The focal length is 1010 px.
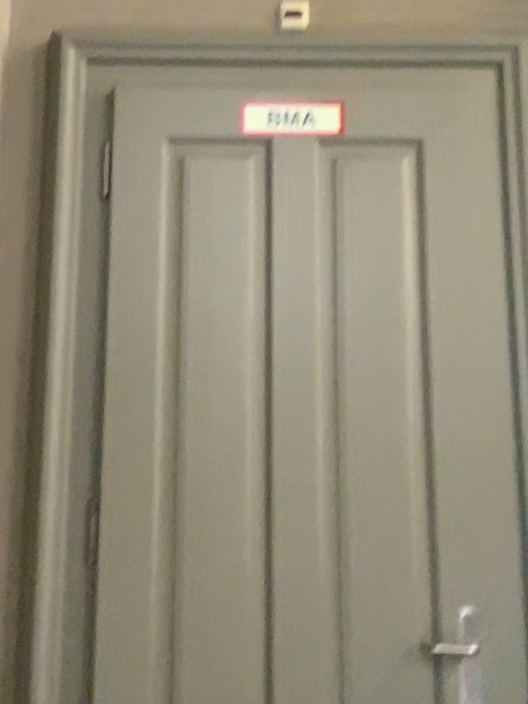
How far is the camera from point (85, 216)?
2.77 metres

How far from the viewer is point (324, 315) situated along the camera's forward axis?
277 centimetres

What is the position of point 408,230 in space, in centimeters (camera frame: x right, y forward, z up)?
(41, 283, 34)

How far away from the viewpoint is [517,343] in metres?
2.85

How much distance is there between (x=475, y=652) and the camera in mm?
2680

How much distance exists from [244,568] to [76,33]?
5.31 feet

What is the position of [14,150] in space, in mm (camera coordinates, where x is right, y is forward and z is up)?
(-727, 2877, 586)

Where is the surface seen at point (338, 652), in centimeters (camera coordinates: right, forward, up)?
(19, 264, -77)

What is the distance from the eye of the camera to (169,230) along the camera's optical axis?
2.77 meters

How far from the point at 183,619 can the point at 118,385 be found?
63 centimetres

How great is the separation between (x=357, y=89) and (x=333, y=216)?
1.26 feet

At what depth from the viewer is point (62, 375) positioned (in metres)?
2.72

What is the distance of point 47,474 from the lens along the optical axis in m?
2.69

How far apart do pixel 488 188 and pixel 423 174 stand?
0.64 ft

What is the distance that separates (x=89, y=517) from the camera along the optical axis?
2.67m

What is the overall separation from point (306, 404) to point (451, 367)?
413 mm

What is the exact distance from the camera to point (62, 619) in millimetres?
2636
